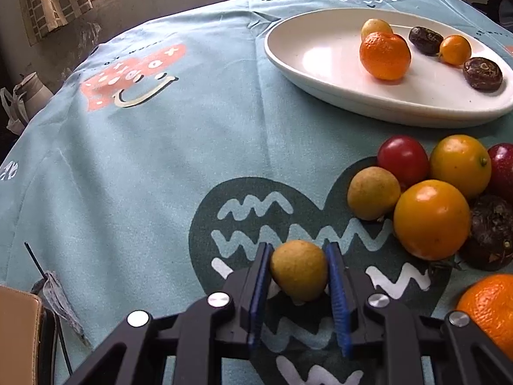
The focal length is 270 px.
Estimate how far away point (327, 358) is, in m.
0.093
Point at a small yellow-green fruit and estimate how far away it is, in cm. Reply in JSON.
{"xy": [298, 270], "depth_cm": 10.2}
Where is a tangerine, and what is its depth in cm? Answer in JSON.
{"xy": [385, 55], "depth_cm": 19.5}
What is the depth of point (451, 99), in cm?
20.0
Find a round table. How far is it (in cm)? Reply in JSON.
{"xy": [123, 188], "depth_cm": 15.6}
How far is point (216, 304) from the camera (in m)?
0.075
